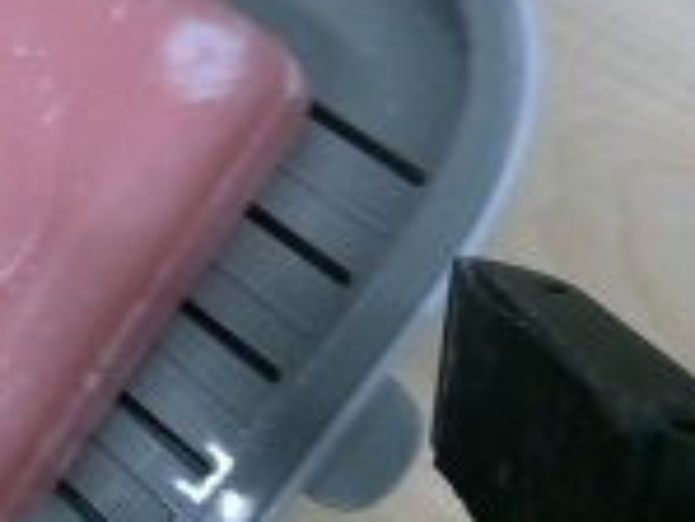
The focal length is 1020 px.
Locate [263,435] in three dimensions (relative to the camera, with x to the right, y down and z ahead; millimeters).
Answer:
(-12, 25, 147)

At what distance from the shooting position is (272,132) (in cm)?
15.0

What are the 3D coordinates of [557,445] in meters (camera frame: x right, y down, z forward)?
(0.016, 0.015, 0.087)

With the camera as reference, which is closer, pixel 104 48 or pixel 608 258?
pixel 104 48

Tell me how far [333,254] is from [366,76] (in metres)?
0.030

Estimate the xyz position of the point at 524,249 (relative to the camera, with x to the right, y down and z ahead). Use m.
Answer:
(0.031, -0.002, 0.198)

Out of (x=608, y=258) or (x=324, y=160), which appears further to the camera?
(x=608, y=258)

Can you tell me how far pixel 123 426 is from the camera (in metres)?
0.158

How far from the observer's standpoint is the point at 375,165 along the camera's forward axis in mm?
165

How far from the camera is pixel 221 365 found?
0.524 feet

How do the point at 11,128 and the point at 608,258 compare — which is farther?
the point at 608,258

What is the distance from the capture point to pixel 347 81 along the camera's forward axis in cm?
17.1

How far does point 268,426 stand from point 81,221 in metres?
0.041

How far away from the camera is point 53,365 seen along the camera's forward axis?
5.73 inches

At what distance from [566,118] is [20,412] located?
0.110 metres

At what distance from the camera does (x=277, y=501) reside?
5.68 inches

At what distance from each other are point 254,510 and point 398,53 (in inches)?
3.03

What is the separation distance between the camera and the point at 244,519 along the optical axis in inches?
5.65

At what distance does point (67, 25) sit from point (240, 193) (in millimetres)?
36

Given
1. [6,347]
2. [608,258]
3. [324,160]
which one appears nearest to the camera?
[6,347]

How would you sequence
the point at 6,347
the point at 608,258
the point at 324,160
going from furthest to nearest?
the point at 608,258 > the point at 324,160 > the point at 6,347

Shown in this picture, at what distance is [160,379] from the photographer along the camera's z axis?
160 millimetres

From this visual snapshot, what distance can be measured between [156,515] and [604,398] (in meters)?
0.091
